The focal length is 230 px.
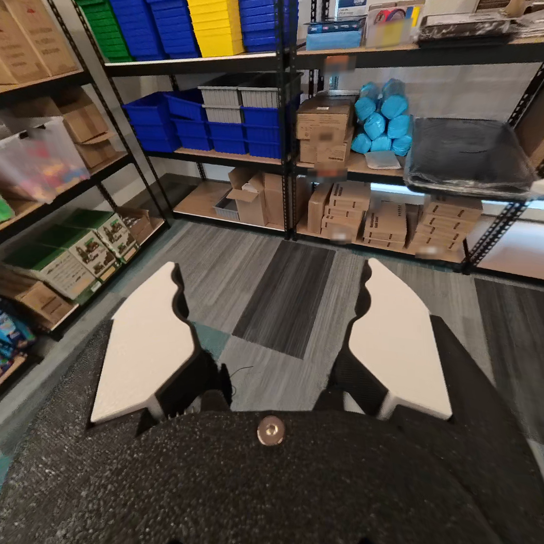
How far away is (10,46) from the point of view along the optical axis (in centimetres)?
107.9

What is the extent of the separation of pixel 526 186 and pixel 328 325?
111.2cm

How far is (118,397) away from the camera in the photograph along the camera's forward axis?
2.38 inches

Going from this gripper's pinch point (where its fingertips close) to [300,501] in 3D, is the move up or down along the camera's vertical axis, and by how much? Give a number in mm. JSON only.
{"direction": "down", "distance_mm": 49}

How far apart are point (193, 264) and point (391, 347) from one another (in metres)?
1.914

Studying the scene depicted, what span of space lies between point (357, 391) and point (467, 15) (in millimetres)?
1833

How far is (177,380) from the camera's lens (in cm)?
6.5

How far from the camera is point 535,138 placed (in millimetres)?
1158

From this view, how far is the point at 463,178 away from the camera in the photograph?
41.61 inches

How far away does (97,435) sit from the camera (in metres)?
0.053

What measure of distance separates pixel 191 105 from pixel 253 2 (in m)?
0.630

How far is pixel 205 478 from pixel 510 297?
2.058 meters

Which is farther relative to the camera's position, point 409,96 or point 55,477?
point 409,96

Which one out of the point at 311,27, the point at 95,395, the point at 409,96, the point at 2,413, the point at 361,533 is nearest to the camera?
the point at 361,533

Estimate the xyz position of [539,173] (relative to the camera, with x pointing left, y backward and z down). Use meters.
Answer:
(-1.231, -1.052, -0.452)

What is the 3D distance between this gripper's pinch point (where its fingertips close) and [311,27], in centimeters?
138.8

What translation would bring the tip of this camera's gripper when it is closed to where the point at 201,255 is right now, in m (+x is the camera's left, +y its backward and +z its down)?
(0.595, -1.786, -0.134)

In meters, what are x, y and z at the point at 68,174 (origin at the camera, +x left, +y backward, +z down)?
(1.199, -1.348, -0.575)

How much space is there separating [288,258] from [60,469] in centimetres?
178.3

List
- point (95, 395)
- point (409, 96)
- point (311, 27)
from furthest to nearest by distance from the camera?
1. point (409, 96)
2. point (311, 27)
3. point (95, 395)

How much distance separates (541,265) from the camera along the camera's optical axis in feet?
4.820

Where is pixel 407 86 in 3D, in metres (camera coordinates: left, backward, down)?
(-0.891, -1.503, -1.222)

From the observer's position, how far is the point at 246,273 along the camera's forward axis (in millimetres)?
1752

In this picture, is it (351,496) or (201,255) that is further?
(201,255)

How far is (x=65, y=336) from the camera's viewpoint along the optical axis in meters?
1.518

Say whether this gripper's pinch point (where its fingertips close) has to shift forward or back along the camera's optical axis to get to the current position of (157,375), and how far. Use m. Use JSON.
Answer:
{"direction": "back", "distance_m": 0.079}

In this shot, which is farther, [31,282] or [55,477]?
[31,282]
